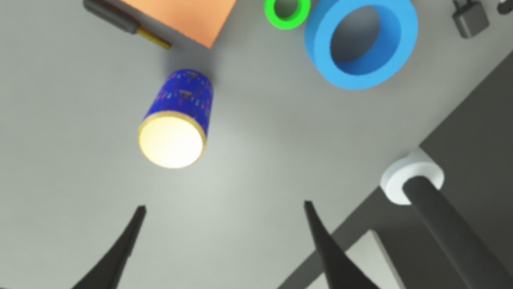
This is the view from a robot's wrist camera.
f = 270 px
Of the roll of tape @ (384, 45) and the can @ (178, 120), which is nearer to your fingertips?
The can sits closer.
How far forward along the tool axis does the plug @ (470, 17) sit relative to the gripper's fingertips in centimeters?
Around 20.8 centimeters forward.
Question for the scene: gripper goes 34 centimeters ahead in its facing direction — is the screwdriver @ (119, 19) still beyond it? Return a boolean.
False
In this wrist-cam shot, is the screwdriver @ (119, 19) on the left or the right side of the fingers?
Left, I think.
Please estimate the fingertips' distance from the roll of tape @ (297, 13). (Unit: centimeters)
It measures 23.9 centimeters.
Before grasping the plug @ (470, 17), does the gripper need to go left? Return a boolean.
False
